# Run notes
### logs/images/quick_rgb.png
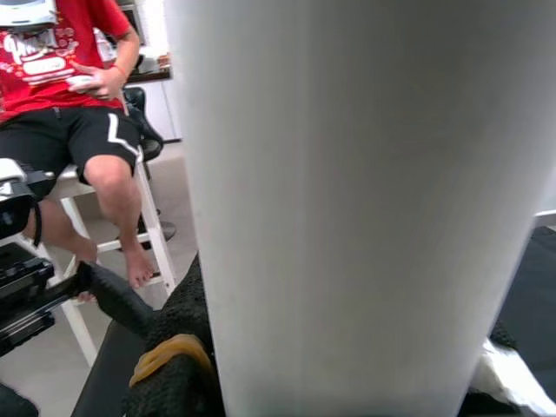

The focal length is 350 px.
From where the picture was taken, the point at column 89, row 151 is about 93.6 centimetres away.
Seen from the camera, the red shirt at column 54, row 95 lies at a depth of 101.6 centimetres.
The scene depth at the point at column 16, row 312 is 20.6 centimetres.
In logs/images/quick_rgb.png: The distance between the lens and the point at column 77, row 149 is 95.1 centimetres.
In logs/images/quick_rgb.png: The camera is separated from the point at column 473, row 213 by 5.3 centimetres.
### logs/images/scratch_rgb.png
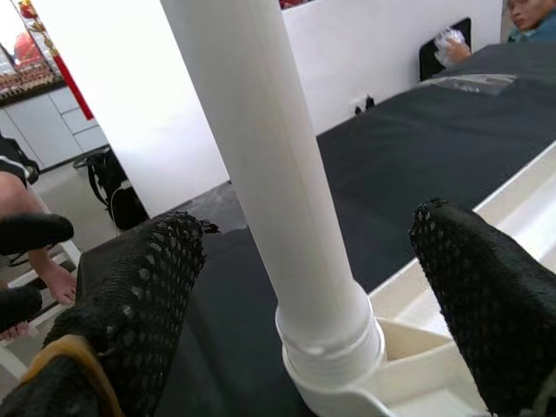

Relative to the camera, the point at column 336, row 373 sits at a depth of 15.0 centimetres.
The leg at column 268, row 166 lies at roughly 12.0 centimetres from the camera.
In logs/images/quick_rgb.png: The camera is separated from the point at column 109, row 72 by 104.1 centimetres.
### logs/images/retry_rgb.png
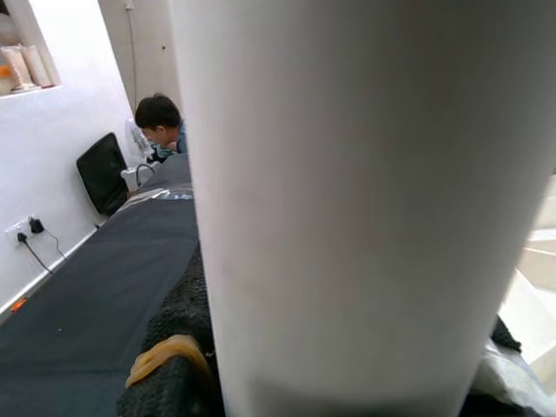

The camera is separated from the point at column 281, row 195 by 4.5 centimetres.
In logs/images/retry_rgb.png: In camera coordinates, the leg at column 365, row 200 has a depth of 4.4 centimetres.
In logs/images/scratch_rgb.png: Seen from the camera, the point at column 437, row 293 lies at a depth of 8.9 centimetres.
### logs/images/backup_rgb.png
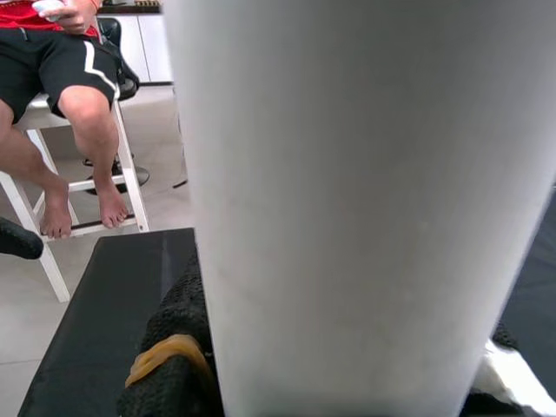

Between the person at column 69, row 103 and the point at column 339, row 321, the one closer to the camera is the point at column 339, row 321.
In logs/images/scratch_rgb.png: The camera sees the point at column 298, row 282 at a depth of 14.1 centimetres.
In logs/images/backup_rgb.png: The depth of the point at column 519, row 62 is 4.2 centimetres.
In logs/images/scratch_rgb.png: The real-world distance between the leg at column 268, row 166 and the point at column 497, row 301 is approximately 7.7 centimetres.
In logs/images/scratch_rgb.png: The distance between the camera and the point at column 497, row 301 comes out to 6.3 centimetres.
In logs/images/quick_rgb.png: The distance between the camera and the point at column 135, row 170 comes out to 102.1 centimetres.
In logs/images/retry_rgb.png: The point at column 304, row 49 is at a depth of 3.7 centimetres.
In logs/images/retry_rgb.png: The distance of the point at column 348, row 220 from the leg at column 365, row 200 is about 0.3 centimetres.
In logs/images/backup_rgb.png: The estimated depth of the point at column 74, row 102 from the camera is 88.8 centimetres.
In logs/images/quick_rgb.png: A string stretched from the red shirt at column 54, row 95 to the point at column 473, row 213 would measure 122.6 centimetres.
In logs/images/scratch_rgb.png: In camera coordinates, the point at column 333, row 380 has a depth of 15.1 centimetres.
